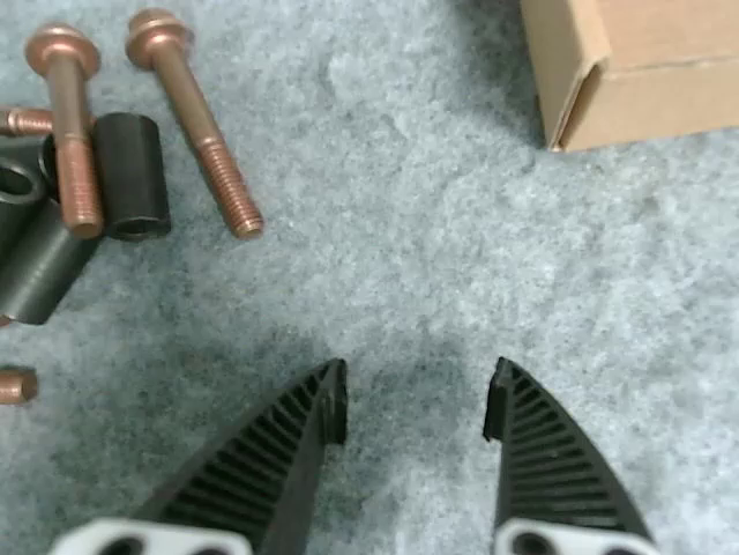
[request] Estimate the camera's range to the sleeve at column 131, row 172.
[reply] 14.1 cm
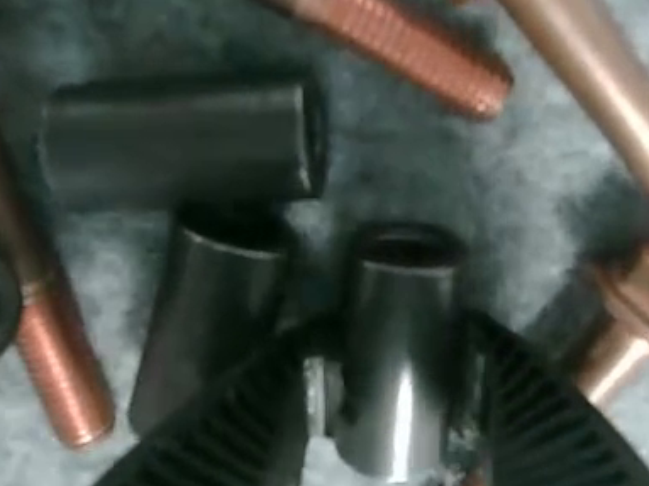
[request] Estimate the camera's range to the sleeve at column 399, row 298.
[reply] 9.7 cm
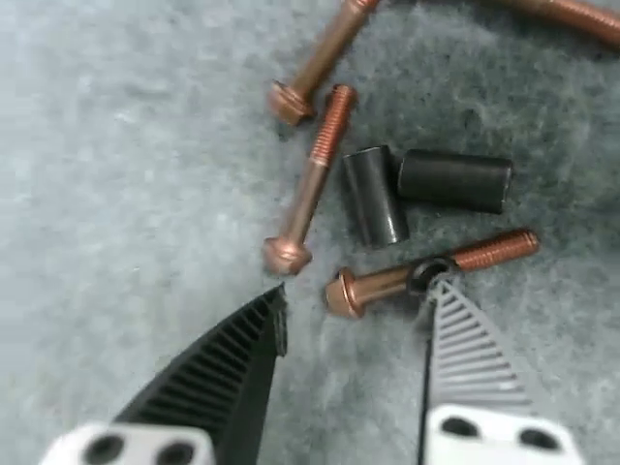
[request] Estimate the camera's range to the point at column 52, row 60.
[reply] 22.6 cm
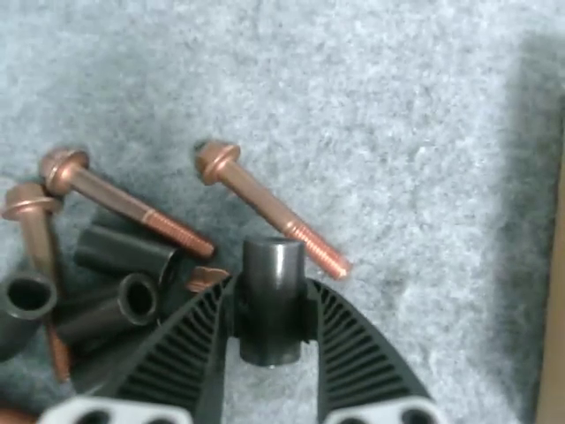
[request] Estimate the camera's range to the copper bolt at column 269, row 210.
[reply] 15.2 cm
